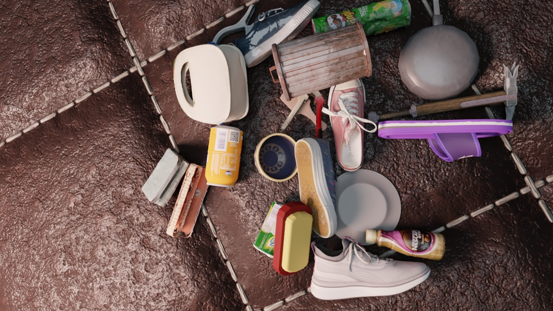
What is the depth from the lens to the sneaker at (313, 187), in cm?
92.2
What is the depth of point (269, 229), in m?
0.90
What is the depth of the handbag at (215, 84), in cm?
95.8
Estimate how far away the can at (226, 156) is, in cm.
95.9
